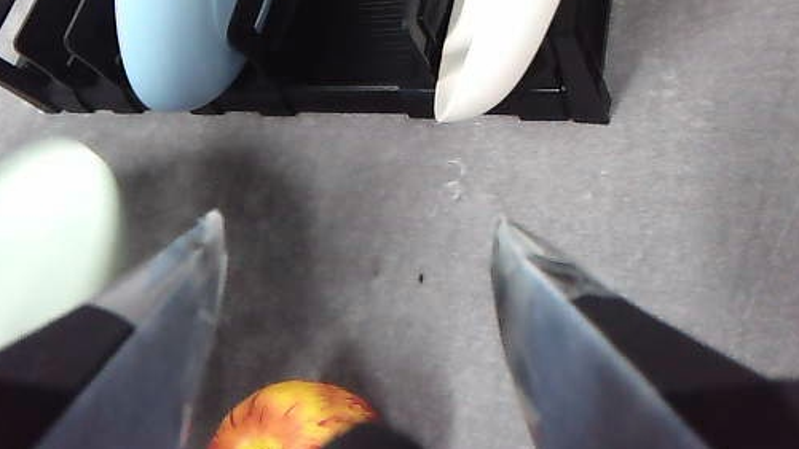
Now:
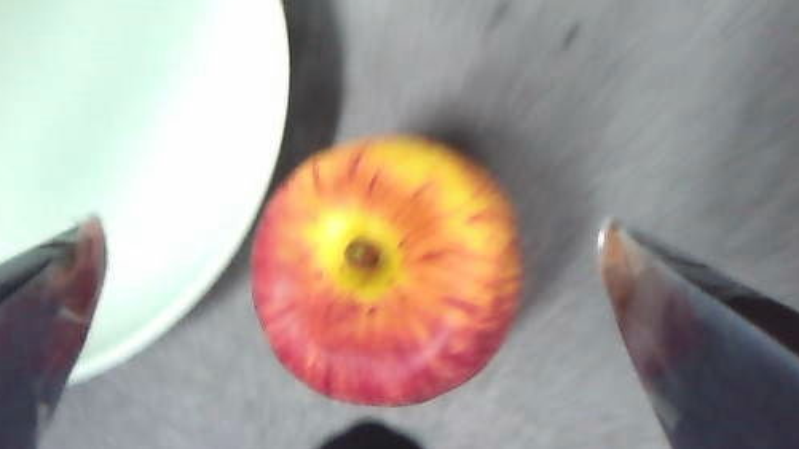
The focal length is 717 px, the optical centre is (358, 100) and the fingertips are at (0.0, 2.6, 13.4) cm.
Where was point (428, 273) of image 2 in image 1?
out of view
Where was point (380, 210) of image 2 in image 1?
[267, 432]
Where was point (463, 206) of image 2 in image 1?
[315, 415]
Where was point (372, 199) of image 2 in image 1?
[262, 426]
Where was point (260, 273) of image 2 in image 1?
out of view
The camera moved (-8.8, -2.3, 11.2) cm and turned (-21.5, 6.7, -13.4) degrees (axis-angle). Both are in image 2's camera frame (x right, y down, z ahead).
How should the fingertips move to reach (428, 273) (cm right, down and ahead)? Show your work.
Match in image 1: out of view, so can't triangulate
Estimated depth ≈ 16.9 cm
Right of the camera = (x - centre x) × depth / focal length = (428 - 358) × 16.9 / 717 = 1.6 cm
Down from the camera = (y - centre y) × depth / focal length = (273 - 100) × 16.9 / 717 = 4.1 cm
Offset = (right, down, depth) - fingertips = (1.6, 4.1, 16.9) - (0.0, 2.6, 13.4) = (1.6, 1.5, 3.5) cm
Between the fingers? no
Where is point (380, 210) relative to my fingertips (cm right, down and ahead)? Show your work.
Match in image 1: (267, 432)
Lens distortion: small
Without the rotation = (267, 432) rotated by (21.5, -6.7, 13.4) degrees = (151, 111)
Parallax in x = 151 - 380 = -229 px
Pixels from centre = 151 - 358 = -207 px
Depth = (focal length × move right - pixels from centre × move ahead) / parallax = (717 × (-8.8) - (-207) × 11.2) / (-229) = (-6309.6 - (-2318.4)) / (-229) = -3991.2 / (-229) = 17.4 cm
Right of the camera = (x - centre x) × depth / focal length = (380 - 358) × 17.4 / 717 = 0.5 cm
Down from the camera = (y - centre y) × depth / focal length = (210 - 100) × 17.4 / 717 = 2.7 cm
Offset = (right, down, depth) - fingertips = (0.5, 2.7, 17.4) - (0.0, 2.6, 13.4) = (0.5, 0.1, 4.0) cm
Between the fingers? no
